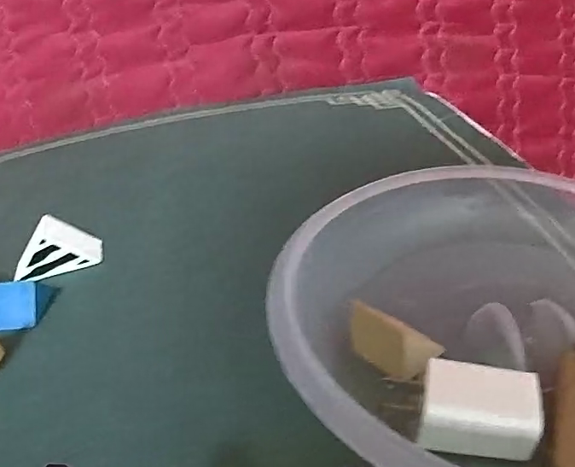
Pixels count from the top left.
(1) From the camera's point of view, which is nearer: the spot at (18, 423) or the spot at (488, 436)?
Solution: the spot at (488, 436)
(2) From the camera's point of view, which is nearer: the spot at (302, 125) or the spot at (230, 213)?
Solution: the spot at (230, 213)
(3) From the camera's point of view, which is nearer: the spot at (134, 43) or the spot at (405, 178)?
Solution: the spot at (405, 178)
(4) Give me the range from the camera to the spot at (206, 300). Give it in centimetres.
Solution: 26.4cm
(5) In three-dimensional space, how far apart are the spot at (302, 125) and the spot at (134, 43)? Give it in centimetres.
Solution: 23.0cm
